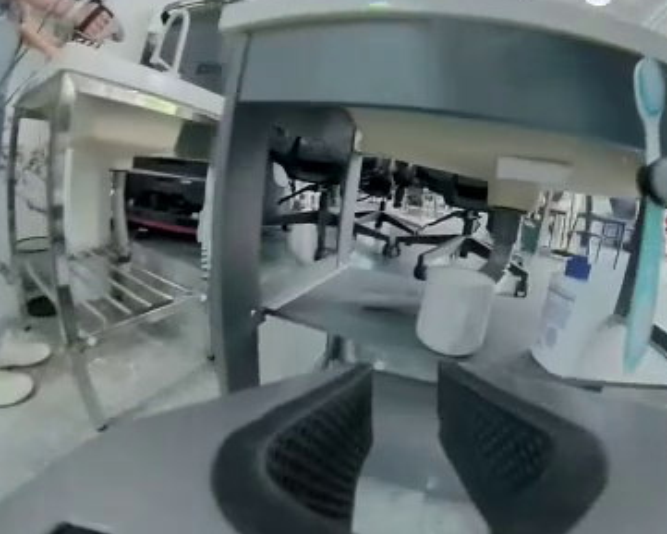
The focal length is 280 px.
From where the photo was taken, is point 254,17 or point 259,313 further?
point 259,313

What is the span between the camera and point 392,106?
18.8cm

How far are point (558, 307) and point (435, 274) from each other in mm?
148

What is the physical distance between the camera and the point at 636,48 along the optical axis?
0.088 m

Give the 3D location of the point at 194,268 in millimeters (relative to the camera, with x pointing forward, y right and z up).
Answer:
(835, -417, -12)

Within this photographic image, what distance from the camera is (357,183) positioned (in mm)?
566

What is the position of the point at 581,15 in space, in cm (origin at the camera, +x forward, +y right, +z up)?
(10.0, 17.2, 18.5)

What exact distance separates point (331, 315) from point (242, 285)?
127 millimetres

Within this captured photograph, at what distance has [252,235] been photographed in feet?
1.020

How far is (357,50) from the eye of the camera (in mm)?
187

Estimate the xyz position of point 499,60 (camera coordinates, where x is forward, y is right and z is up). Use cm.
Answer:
(14.4, 11.5, 15.1)

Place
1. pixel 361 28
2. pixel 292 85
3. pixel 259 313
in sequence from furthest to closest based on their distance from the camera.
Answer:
pixel 259 313 → pixel 292 85 → pixel 361 28

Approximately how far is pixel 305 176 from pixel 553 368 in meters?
0.954

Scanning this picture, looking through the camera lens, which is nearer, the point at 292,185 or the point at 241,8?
the point at 241,8

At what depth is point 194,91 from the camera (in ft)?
1.928

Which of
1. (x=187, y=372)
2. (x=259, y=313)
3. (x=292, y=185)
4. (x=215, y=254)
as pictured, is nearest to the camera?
(x=215, y=254)

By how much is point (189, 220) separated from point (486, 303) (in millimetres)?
1079

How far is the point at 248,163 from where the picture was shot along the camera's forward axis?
0.281 metres

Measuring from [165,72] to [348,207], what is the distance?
1.664ft

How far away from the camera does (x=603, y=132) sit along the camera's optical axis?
126 mm

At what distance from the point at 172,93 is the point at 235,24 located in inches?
17.20

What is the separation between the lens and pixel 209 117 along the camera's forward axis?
652 mm

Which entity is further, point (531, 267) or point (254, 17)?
point (531, 267)
